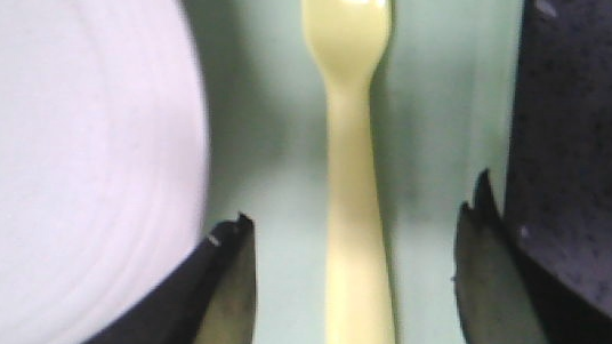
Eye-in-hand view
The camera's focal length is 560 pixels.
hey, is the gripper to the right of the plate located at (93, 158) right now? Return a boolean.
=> true
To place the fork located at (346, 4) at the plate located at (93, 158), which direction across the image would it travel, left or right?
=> left
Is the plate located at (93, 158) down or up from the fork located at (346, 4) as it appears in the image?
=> down
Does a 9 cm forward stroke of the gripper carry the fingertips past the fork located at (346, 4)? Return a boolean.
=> true
